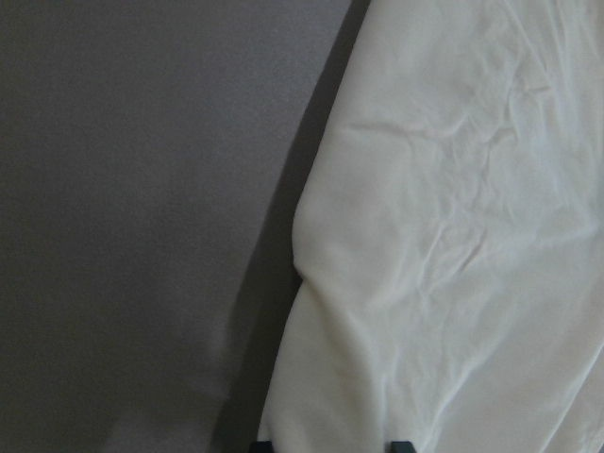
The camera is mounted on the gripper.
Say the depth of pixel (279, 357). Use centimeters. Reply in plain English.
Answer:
The estimated depth of pixel (279, 357) from the camera is 14.8 cm.
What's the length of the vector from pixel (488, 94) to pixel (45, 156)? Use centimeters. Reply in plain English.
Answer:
The real-world distance between pixel (488, 94) and pixel (45, 156) is approximately 19.4 cm.
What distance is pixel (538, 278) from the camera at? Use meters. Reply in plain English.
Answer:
The estimated depth of pixel (538, 278) from the camera is 0.252 m.
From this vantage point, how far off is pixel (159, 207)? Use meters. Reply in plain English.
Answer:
The z-distance from the camera to pixel (159, 207) is 0.135 m.
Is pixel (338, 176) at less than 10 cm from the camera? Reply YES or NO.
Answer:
NO
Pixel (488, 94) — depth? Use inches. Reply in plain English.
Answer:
Pixel (488, 94) sits 8.5 in from the camera.
